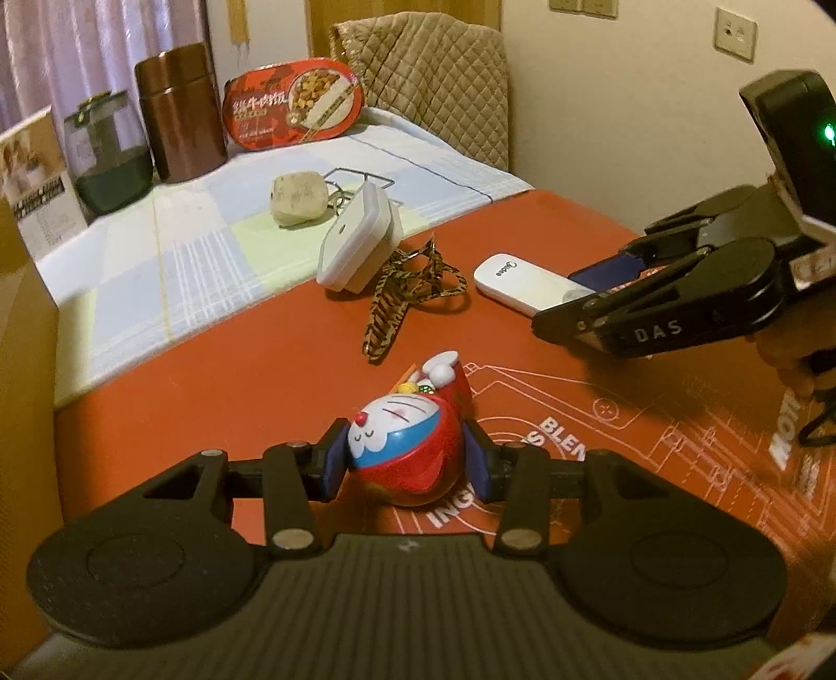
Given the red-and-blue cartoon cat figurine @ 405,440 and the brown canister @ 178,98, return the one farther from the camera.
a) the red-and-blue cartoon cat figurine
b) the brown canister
b
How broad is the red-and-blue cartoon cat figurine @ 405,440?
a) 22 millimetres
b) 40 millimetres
b
